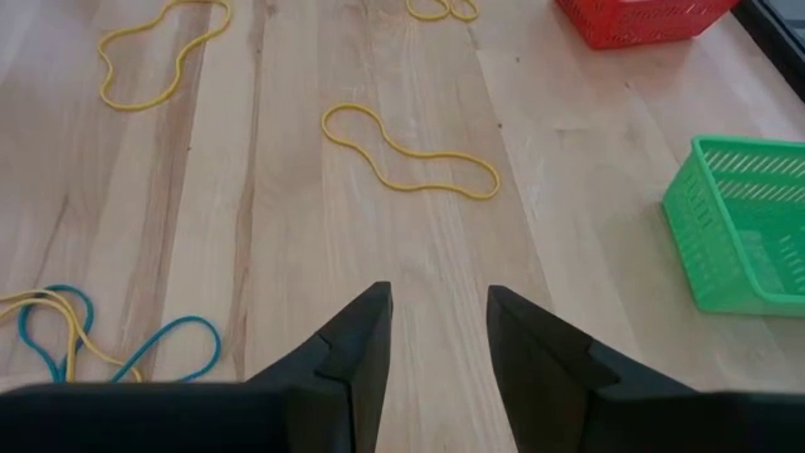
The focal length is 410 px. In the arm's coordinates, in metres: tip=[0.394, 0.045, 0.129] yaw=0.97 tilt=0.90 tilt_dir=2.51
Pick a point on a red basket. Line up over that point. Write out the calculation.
Red basket: pixel (616, 23)
Where the gripper would land: (415, 388)
Gap right in the picture ≈ 0.180 m
Gap up in the picture ≈ 0.299 m
Picture right, in the arm's axes = (cos(yaw), sin(yaw)) = (cos(0.97), sin(0.97)) = (0.565, 0.825)
Picture up, in the arm's axes = (-sin(yaw), cos(yaw)) = (-0.825, 0.565)
Move = gap right × picture right + gap up × picture up = 0.180 × (0.565, 0.825) + 0.299 × (-0.825, 0.565) = (-0.145, 0.317) m
New position = tip + move = (0.394, 0.045) + (-0.145, 0.317) = (0.249, 0.362) m
Distance to move = √((-0.145)² + 0.317²) = 0.349 m
Lined up before the move (within 0.02 m)? 0.349 ≥ 0.02, so no
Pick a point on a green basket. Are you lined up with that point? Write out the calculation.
Green basket: pixel (759, 214)
Where the gripper would land: (415, 388)
Gap right in the picture ≈ 0.262 m
Gap up in the picture ≈ 0.127 m
Picture right, in the arm's axes = (cos(yaw), sin(yaw)) = (cos(0.97), sin(0.97)) = (0.565, 0.825)
Picture up, in the arm's axes = (-sin(yaw), cos(yaw)) = (-0.825, 0.565)
Move = gap right × picture right + gap up × picture up = 0.262 × (0.565, 0.825) + 0.127 × (-0.825, 0.565) = (0.043, 0.288) m
New position = tip + move = (0.394, 0.045) + (0.043, 0.288) = (0.437, 0.333) m
Distance to move = √(0.043² + 0.288²) = 0.291 m
Lined up (within 0.02 m)? 0.291 ≥ 0.02, so no
